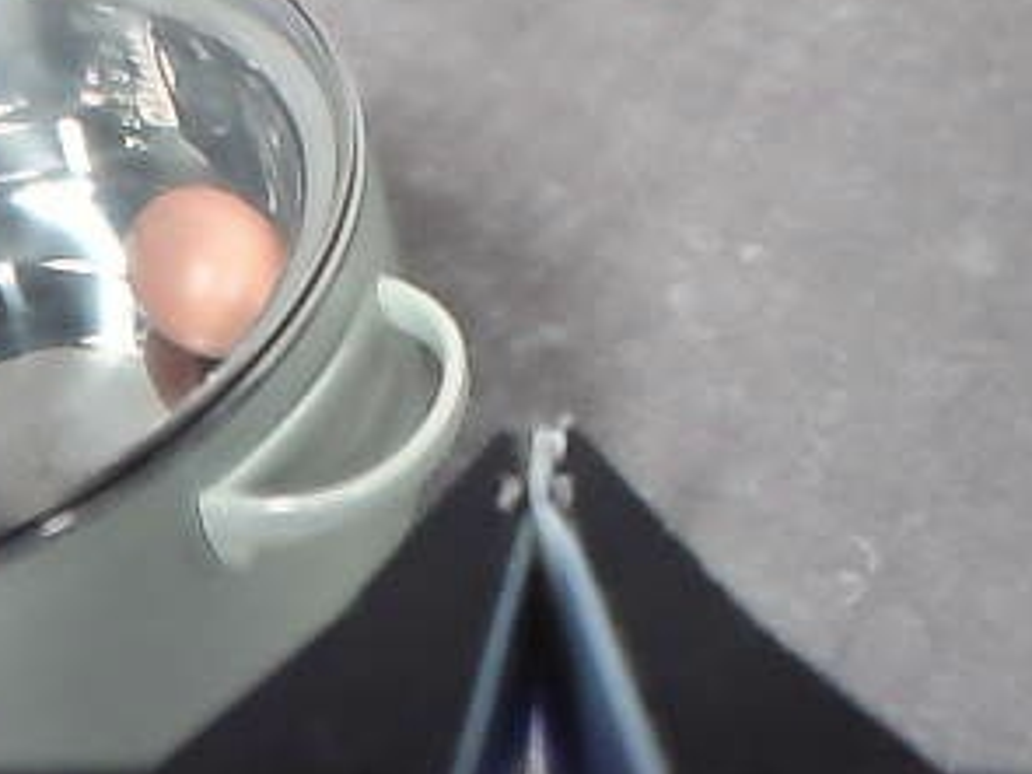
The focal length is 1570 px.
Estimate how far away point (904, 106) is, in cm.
58.4
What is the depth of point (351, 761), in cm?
7.9
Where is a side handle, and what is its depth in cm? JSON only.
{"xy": [337, 436], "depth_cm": 35.4}
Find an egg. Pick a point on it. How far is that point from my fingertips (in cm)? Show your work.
Where the fingertips would meet: at (537, 471), depth ≈ 13.4 cm
Egg: at (204, 267), depth ≈ 43.6 cm
Forward = object depth − fingertip depth = 43.6 − 13.4 = 30.2 cm
Right of the fingertips ≈ -9.2 cm
Down from the fingertips ≈ 0.2 cm
Straight-line distance = √(forward² + right² + down²) = √(30.2² + (-9.2)² + 0.2²) = 31.6 cm
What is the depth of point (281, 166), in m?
0.423
